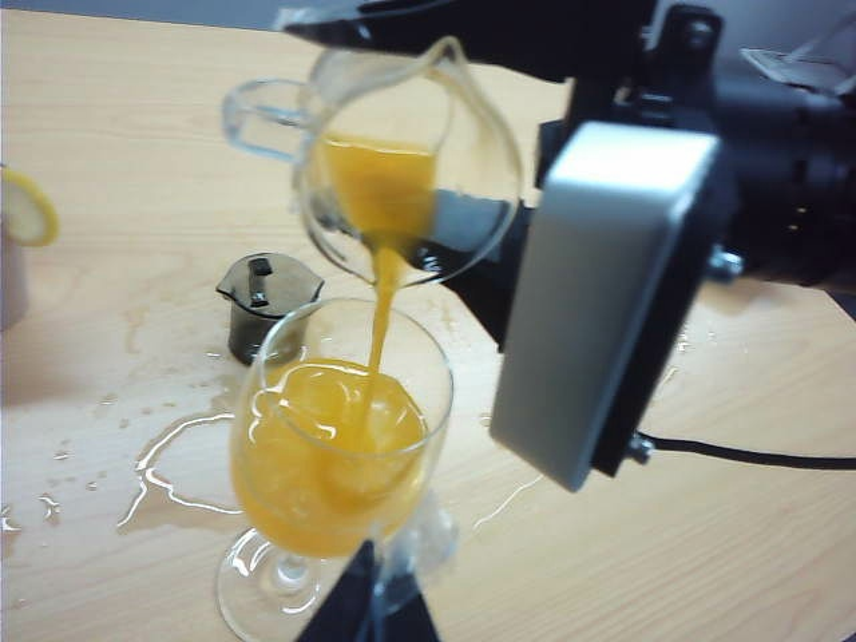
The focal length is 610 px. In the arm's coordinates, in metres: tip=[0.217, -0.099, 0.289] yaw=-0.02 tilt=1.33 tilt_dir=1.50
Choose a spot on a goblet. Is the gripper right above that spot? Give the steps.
Goblet: pixel (341, 443)
Going straight down, the gripper lands: below the image
Offset right in the image ≈ -0.006 m
Offset up in the image ≈ 0.090 m
Image right, in the arm's axes = (cos(yaw), sin(yaw)) = (cos(-0.02), sin(-0.02)) = (1.000, -0.020)
Image up, in the arm's axes = (-sin(yaw), cos(yaw)) = (0.020, 1.000)
Move = offset right × image right + offset up × image up = -0.006 × (1.000, -0.020) + 0.090 × (0.020, 1.000) = (-0.004, 0.090) m
Target = tip + move = (0.217, -0.099) + (-0.004, 0.090) = (0.213, -0.009) m
Distance to move = √((-0.004)² + 0.090²) = 0.090 m
Lined up (within 0.02 m)? 0.090 ≥ 0.02, so no
